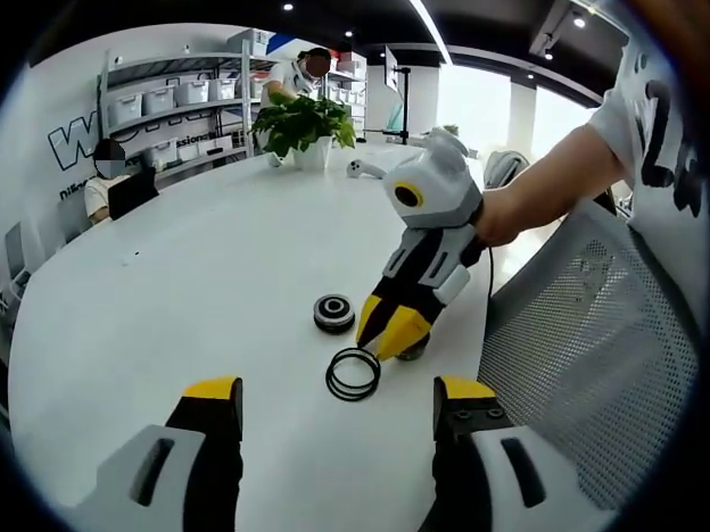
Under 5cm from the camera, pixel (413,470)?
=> No.
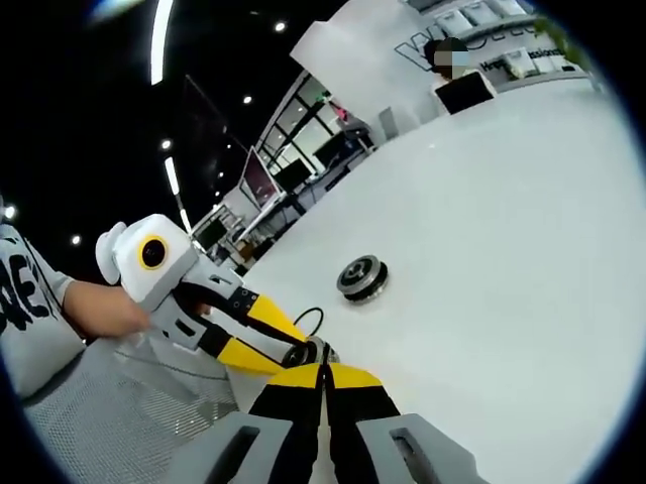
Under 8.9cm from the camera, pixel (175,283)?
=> No.
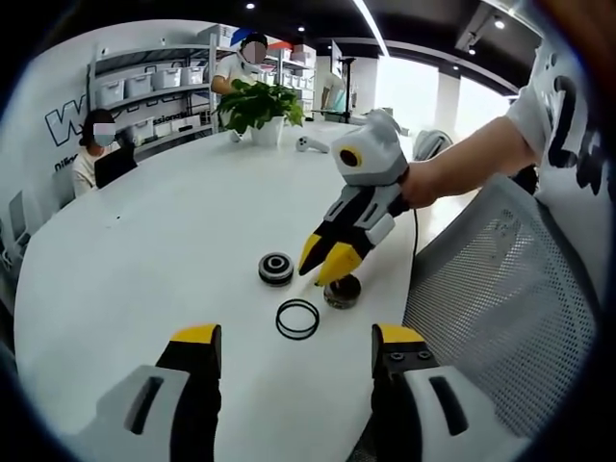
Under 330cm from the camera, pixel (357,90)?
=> No.
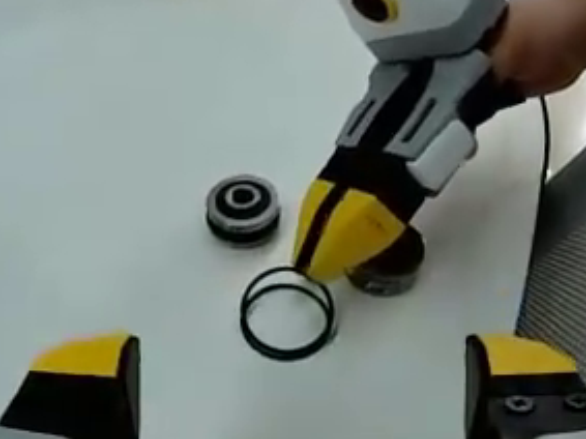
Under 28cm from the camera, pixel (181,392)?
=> Yes.
